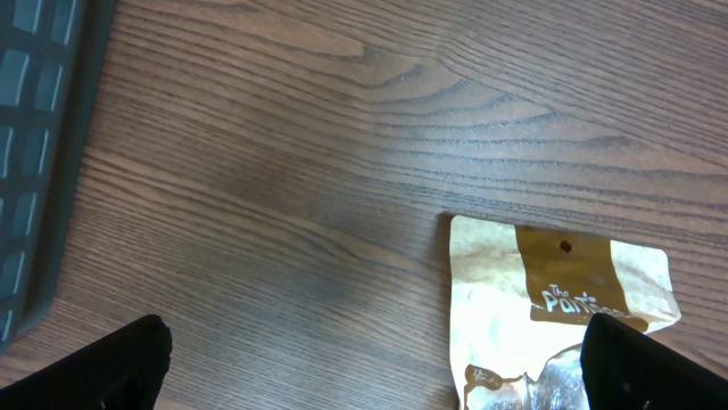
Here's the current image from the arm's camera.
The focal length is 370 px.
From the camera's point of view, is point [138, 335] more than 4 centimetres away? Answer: yes
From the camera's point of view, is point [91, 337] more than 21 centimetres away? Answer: yes
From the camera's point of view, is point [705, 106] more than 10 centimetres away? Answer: yes
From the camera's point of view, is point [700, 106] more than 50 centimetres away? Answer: no
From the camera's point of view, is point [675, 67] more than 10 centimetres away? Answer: yes
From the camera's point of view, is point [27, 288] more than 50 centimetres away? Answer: no
